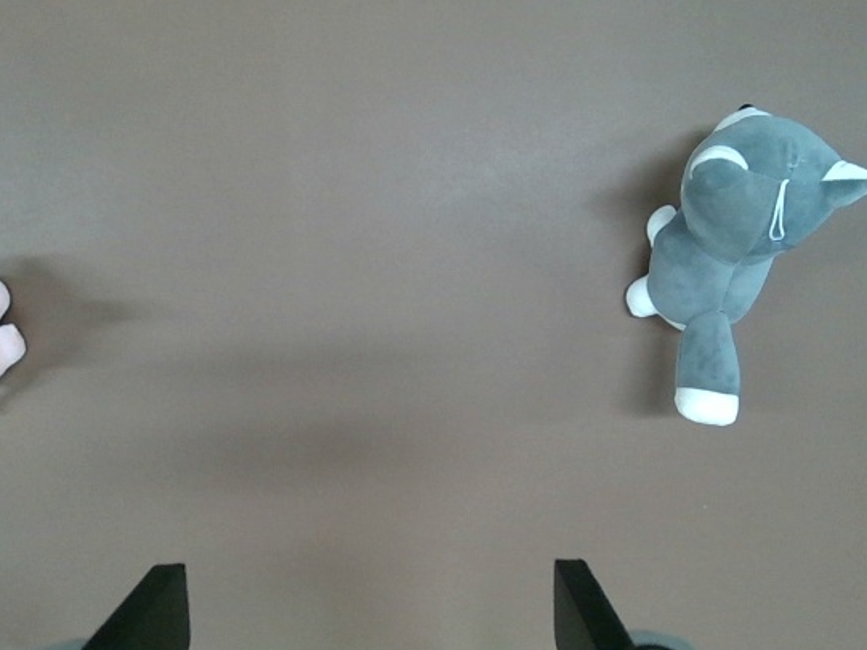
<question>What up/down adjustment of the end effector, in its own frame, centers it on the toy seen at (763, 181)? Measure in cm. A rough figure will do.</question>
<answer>15 centimetres up.</answer>
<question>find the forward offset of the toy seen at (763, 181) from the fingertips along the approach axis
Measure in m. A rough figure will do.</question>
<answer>~0.32 metres.</answer>
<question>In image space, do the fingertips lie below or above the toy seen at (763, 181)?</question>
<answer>Below.</answer>
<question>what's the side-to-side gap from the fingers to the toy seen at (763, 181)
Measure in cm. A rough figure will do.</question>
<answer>28 centimetres right.</answer>
